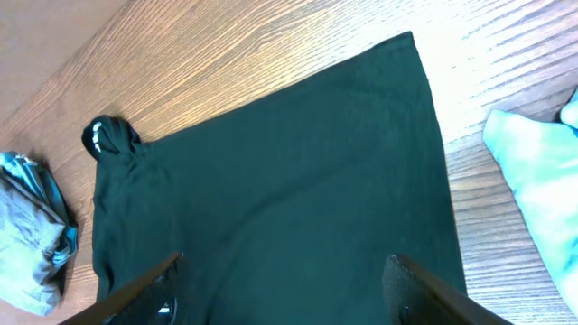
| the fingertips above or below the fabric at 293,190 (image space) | below |
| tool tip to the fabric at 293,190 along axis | 22.6 centimetres |
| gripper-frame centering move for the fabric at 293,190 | right 0.7 centimetres, then down 10.1 centimetres |
